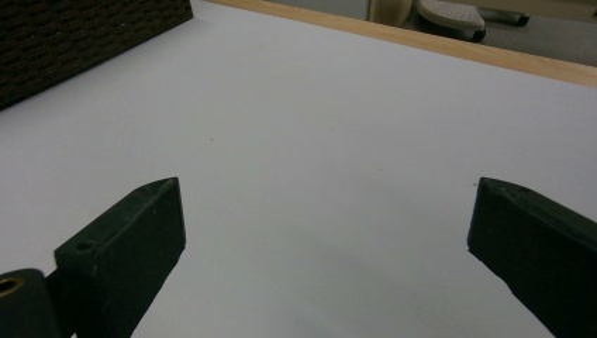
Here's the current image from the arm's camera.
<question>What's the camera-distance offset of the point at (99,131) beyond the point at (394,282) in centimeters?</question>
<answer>12.3</answer>
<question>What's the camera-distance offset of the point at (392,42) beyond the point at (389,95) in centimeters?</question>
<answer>8.0</answer>
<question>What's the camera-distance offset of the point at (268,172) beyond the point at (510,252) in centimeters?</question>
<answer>18.4</answer>
